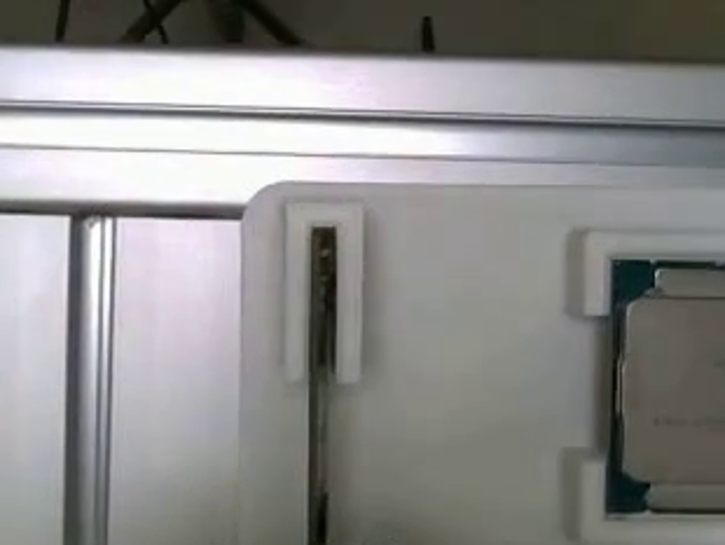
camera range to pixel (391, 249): 7.8 inches
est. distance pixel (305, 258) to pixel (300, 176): 1.3 inches
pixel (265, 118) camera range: 8.1 inches
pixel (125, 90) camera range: 7.9 inches
